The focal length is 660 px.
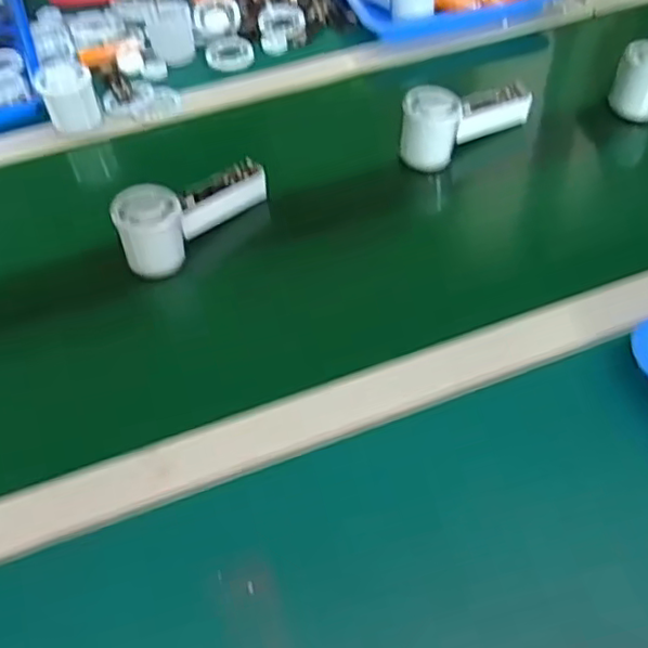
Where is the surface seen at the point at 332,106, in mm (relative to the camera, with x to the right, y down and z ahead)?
(10, -268, 814)

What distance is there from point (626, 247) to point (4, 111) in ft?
2.946

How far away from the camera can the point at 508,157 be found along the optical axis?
1.060 metres

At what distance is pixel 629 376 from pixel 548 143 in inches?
25.84

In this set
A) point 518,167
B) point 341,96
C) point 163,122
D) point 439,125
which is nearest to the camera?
point 439,125

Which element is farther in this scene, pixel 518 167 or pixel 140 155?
pixel 518 167

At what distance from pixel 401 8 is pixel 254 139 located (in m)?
0.238

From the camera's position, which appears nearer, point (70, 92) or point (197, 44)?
point (70, 92)

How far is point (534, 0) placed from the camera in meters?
0.814

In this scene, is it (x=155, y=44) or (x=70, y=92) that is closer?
(x=70, y=92)

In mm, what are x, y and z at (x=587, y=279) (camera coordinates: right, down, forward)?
(436, -74, 1089)

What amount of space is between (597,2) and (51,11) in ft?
2.316

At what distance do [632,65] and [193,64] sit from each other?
1.639 ft

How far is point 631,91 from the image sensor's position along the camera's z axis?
681 mm

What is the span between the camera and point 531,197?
1.083m

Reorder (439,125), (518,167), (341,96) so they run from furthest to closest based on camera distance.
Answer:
(518,167), (341,96), (439,125)

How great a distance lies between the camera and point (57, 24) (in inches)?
32.41

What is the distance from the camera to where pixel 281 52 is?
2.670ft

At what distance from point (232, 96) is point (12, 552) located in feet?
1.792

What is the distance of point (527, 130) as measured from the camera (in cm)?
103.0

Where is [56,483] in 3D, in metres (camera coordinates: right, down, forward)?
(-0.187, 0.112, 0.462)

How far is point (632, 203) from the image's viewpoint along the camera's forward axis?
99.9cm

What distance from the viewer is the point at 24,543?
0.444m
